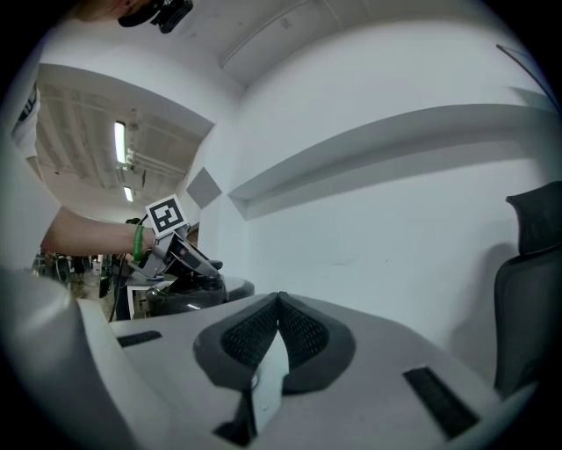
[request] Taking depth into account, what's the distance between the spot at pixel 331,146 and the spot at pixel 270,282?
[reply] My estimate is 26.8 inches.
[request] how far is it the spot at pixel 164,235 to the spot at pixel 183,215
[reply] Approximately 1.9 inches.
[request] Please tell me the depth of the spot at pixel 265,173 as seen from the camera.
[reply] That's 23.9 inches.
